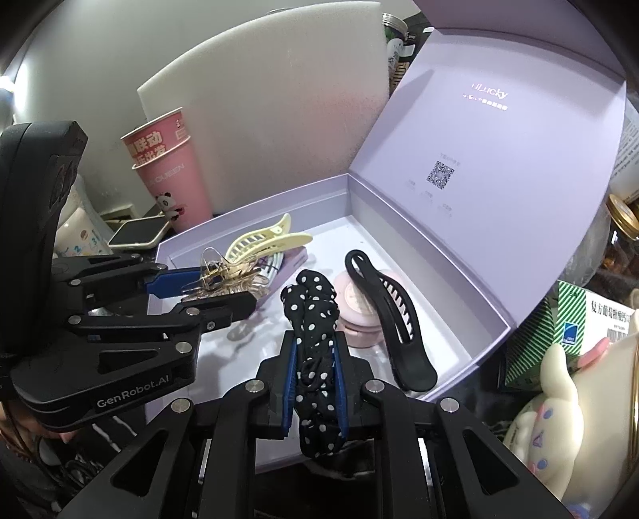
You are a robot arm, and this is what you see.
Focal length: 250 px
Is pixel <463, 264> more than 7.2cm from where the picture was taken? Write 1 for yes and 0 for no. 1
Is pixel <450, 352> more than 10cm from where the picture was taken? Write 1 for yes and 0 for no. 1
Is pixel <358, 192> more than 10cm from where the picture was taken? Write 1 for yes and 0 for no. 1
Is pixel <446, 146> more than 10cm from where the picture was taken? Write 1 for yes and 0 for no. 1
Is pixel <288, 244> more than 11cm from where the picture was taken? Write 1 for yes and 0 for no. 1
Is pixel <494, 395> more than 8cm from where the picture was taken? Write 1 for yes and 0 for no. 1
